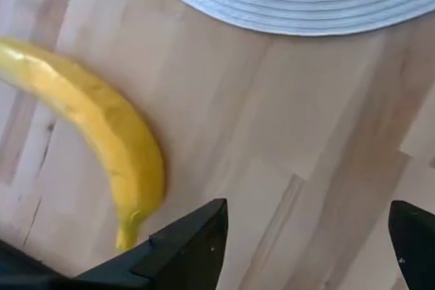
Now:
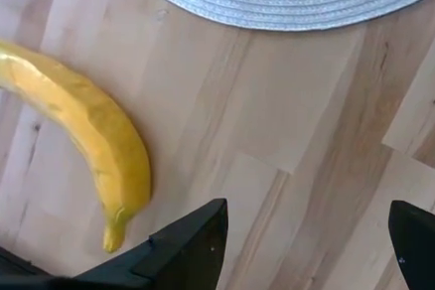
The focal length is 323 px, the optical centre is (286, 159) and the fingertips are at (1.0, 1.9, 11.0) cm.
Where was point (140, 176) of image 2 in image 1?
[154, 178]
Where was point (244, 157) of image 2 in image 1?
[258, 162]
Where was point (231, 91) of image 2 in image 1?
[247, 96]
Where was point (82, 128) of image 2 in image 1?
[98, 130]
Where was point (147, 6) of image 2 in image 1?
[164, 8]
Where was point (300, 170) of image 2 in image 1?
[315, 176]
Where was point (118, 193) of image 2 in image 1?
[133, 195]
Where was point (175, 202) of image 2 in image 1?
[187, 204]
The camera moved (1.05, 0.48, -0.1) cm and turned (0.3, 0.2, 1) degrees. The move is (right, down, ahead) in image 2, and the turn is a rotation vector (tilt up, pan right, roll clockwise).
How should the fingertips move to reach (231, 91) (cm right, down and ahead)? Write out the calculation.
In image 1: (247, 96)
Lens distortion: small
Corrected for the turn = (247, 96) rotated by (-0.3, -0.2, -1) degrees = (245, 98)
Disparity in x = 245 - 231 = 14 px
Pixels from centre = 245 - 286 = -41 px
Depth = (focal length * move right - pixels from centre * move ahead) / disparity = (323 * 1.05 - (-41) * (-0.1)) / 14 = (339.15 - 4.1) / 14 = 335.05 / 14 = 23.9 cm
Right of the camera = (x - centre x) * depth / focal length = (231 - 286) * 23.9 / 323 = -4.1 cm
Down from the camera = (y - centre y) * depth / focal length = (91 - 159) * 23.9 / 323 = -5.0 cm
From the fingertips = (right, down, depth) - fingertips = (-4.1, -5.0, 23.9) - (1.0, 1.9, 11.0) = (-5.1, -6.9, 12.9) cm
Between the fingers? no
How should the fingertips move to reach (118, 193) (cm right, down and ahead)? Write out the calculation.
In image 1: (133, 195)
Lens distortion: small
Corrected for the turn = (133, 195) rotated by (-0.3, -0.2, -1) degrees = (132, 199)
Disparity in x = 132 - 118 = 14 px
Pixels from centre = 132 - 286 = -154 px
Depth = (focal length * move right - pixels from centre * move ahead) / disparity = (323 * 1.05 - (-154) * (-0.1)) / 14 = (339.15 - 15.4) / 14 = 323.75 / 14 = 23.1 cm
Right of the camera = (x - centre x) * depth / focal length = (118 - 286) * 23.1 / 323 = -12.0 cm
Down from the camera = (y - centre y) * depth / focal length = (193 - 159) * 23.1 / 323 = 2.4 cm
From the fingertips = (right, down, depth) - fingertips = (-12.0, 2.4, 23.1) - (1.0, 1.9, 11.0) = (-13.0, 0.5, 12.1) cm
Between the fingers? no
